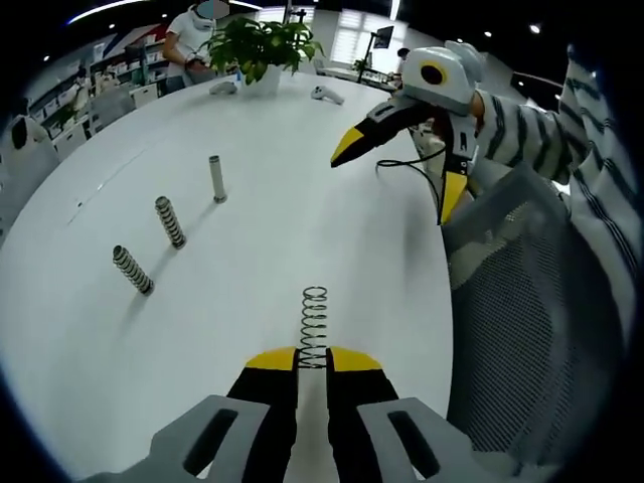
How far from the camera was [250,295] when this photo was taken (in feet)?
0.559

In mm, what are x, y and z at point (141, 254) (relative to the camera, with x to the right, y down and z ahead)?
(-188, 5, 171)

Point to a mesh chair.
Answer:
(523,332)

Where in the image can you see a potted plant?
(259, 44)

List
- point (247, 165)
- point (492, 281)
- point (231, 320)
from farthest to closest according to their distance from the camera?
point (247, 165)
point (492, 281)
point (231, 320)

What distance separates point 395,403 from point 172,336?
166mm

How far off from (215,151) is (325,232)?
0.251 m

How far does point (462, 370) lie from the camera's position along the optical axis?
162 mm

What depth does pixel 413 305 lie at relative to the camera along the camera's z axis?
187mm

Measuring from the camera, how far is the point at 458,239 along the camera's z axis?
253mm

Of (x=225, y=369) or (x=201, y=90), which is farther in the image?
(x=201, y=90)

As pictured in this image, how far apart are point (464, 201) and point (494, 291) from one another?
95.7 centimetres

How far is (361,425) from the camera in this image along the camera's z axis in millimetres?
45

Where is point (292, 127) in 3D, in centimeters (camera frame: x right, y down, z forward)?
(-5.2, -26.9, 40.9)

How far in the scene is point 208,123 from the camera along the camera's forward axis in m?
0.398

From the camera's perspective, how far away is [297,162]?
310 millimetres

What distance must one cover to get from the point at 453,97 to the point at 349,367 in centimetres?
23.9

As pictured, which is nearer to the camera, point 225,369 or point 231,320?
point 225,369

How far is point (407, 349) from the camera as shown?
0.520 ft
